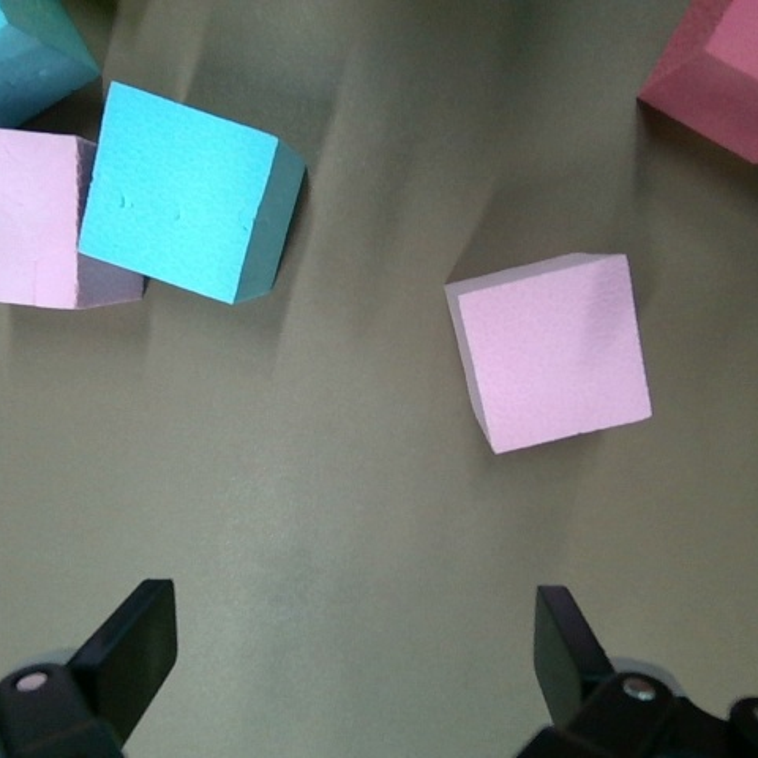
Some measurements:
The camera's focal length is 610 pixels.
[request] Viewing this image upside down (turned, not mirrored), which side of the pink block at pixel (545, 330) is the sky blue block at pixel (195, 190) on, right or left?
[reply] Right.
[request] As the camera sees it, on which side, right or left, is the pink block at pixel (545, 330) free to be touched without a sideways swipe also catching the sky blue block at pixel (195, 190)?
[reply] Right.
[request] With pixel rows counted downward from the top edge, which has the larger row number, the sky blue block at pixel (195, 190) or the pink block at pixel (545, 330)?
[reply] The pink block.
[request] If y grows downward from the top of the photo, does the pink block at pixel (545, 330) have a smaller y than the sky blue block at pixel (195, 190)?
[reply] No.
